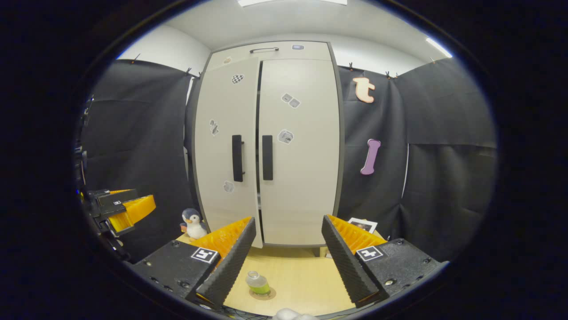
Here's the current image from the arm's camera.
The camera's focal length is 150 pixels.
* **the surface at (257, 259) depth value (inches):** 21.1
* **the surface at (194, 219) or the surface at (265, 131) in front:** surface at (265, 131)
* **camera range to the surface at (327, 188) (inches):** 17.3
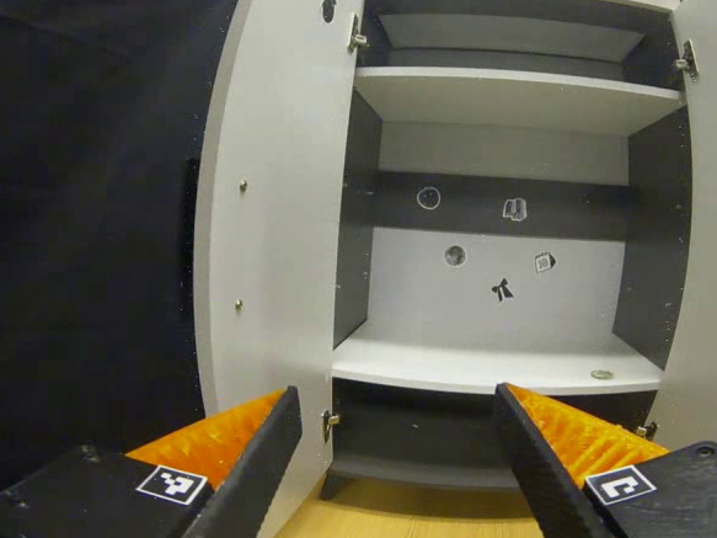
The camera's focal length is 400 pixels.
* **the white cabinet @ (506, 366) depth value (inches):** 20.3
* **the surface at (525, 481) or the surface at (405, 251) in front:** surface at (525, 481)
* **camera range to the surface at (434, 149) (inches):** 26.1
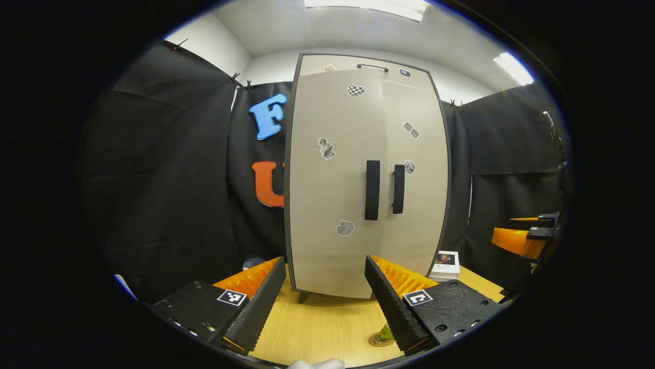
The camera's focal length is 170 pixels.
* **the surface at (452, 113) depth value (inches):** 33.1
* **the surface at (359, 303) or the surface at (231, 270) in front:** surface at (359, 303)
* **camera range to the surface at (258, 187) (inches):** 37.2
